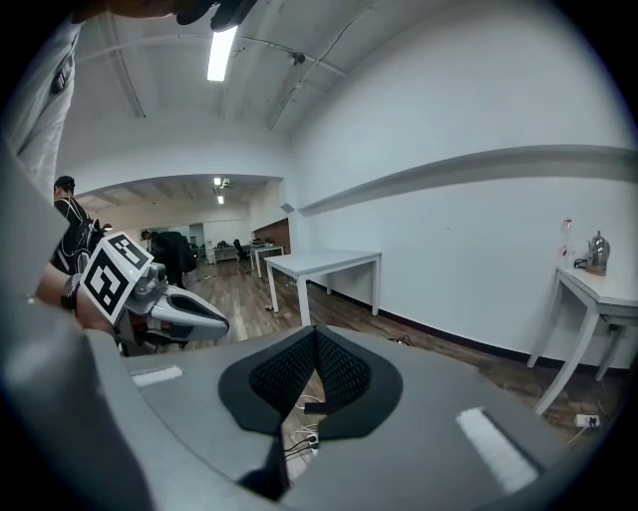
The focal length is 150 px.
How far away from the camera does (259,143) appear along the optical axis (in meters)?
2.240

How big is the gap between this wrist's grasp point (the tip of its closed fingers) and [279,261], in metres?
1.411

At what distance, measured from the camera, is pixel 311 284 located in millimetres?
2894

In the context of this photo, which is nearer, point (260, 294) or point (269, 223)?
point (260, 294)

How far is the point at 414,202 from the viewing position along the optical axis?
116.0 cm

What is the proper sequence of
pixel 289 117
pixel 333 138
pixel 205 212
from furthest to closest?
1. pixel 205 212
2. pixel 289 117
3. pixel 333 138

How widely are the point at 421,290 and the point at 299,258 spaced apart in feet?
3.991

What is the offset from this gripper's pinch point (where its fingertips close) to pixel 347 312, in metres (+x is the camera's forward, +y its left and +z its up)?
(1.660, -0.351, -0.695)

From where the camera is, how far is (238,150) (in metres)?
2.070

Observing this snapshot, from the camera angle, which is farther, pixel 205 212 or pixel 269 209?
pixel 205 212

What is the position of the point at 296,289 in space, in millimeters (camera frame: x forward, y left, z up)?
(2673, 421, -683)

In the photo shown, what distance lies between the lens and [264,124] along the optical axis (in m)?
2.217

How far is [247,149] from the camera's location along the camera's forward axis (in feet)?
7.052

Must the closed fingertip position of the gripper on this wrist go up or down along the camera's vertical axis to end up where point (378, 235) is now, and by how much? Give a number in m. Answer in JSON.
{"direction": "up", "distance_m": 0.241}

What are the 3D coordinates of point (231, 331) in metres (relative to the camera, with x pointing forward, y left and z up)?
(1.432, 0.988, -0.892)

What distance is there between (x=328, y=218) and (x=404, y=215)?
1.153 meters

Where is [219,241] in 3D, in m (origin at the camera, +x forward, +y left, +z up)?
(5.271, 3.934, 0.455)

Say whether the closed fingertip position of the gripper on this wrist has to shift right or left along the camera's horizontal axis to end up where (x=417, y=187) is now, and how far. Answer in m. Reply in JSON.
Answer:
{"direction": "right", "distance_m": 0.853}

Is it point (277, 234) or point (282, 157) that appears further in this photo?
point (277, 234)

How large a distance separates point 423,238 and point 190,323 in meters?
1.471

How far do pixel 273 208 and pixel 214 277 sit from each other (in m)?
2.642

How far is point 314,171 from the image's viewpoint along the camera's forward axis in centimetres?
206.8

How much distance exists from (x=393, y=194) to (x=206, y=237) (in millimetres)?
6256

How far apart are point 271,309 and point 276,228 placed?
2684 mm

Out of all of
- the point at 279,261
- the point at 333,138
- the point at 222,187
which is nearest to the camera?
the point at 279,261

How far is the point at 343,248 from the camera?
2033mm

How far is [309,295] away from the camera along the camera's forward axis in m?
2.387
